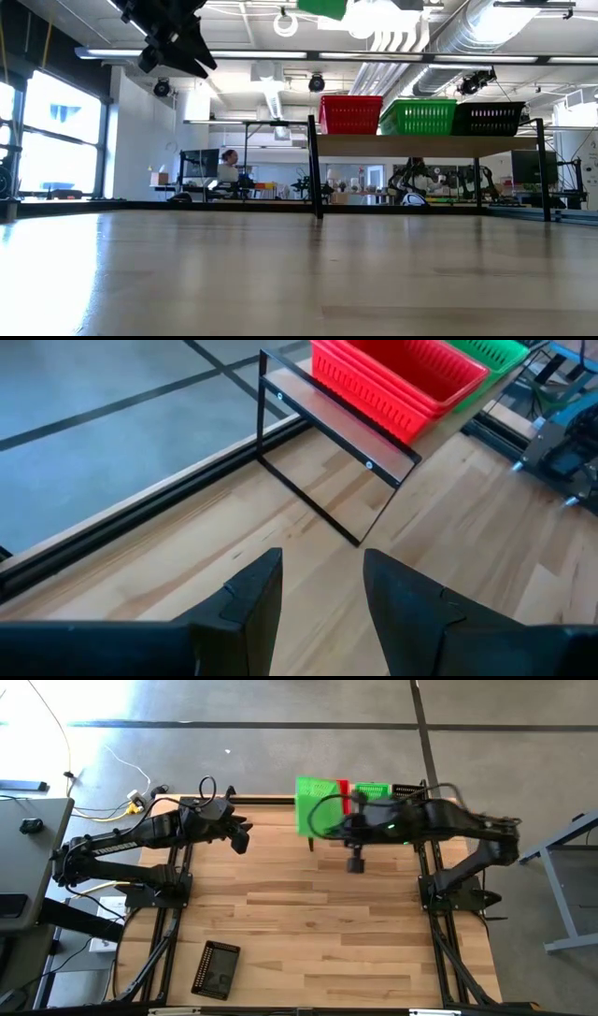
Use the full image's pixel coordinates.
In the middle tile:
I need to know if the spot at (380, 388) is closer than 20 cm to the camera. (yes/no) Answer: No.
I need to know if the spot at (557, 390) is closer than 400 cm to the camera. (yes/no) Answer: Yes.
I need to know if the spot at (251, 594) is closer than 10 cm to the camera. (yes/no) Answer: Yes.
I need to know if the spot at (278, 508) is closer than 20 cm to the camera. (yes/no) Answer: No.
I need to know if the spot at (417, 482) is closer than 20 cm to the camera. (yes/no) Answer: No.
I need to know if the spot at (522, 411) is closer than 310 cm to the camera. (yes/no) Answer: Yes.
